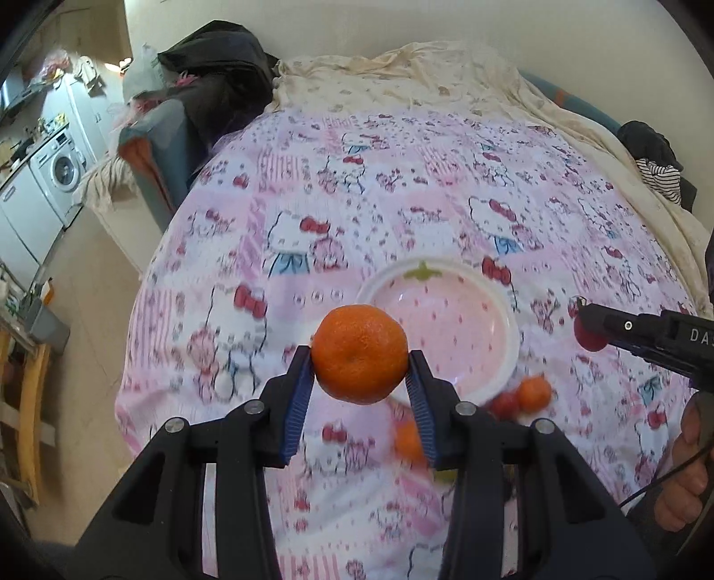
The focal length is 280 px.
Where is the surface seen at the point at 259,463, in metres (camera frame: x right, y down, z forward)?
(-0.028, 0.049, 0.061)

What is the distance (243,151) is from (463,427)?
52.9 centimetres

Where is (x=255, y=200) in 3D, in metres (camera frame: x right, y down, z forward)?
(-0.165, -0.137, 0.404)

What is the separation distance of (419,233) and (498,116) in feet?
2.736

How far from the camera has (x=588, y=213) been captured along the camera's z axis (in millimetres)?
443

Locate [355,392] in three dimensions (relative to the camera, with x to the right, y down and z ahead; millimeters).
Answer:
(-1, 42, 103)

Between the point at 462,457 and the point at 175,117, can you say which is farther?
the point at 175,117

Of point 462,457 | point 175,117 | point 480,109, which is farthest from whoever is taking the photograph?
point 480,109

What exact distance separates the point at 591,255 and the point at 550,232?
3.80 inches

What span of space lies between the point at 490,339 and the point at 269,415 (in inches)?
11.76

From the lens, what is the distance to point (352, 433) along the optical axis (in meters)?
0.231

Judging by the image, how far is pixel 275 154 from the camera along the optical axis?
1.627 ft

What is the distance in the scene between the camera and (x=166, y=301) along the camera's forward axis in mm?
286

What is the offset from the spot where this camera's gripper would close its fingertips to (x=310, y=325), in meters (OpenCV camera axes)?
(-0.055, 0.010, 0.176)

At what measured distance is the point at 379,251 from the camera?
37.3 cm

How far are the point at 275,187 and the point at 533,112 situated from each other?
1108 mm

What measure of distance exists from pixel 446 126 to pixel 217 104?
0.681m

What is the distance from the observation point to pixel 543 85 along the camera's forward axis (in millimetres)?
818

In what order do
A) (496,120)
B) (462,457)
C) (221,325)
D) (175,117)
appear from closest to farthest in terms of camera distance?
(462,457), (221,325), (175,117), (496,120)

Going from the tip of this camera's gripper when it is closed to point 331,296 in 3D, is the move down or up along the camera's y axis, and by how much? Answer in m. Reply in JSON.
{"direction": "up", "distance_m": 0.023}

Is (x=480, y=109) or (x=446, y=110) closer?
(x=446, y=110)

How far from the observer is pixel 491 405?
246 mm

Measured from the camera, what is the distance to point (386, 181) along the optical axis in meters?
0.477

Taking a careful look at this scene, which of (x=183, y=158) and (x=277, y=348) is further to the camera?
(x=183, y=158)

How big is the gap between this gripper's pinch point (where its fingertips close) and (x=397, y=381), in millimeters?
27

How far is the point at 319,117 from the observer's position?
2.335ft

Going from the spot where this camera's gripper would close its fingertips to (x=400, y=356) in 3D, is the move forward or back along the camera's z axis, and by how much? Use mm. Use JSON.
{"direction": "back", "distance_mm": 20}
